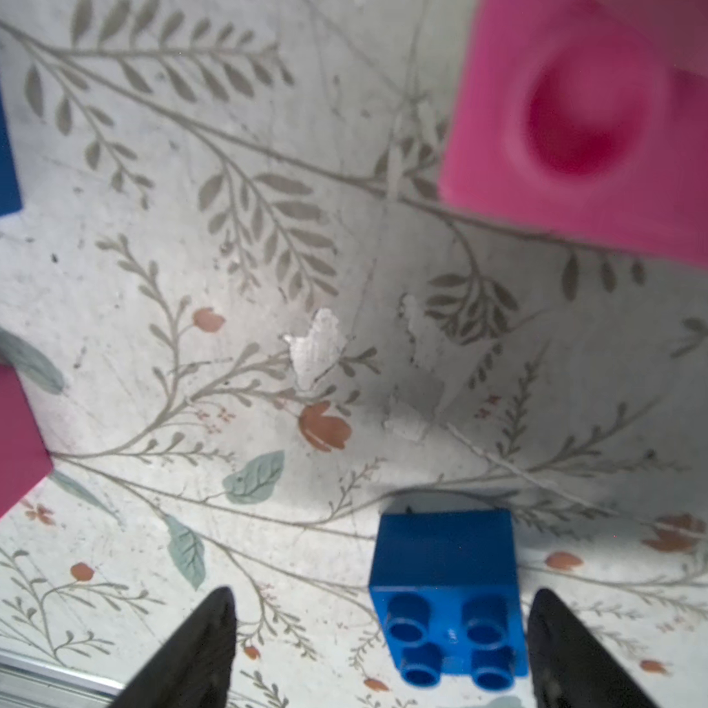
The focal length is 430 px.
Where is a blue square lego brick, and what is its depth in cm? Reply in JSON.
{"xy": [446, 596], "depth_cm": 9.1}
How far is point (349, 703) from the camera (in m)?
0.158
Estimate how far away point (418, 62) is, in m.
0.063
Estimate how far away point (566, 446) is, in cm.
9.1
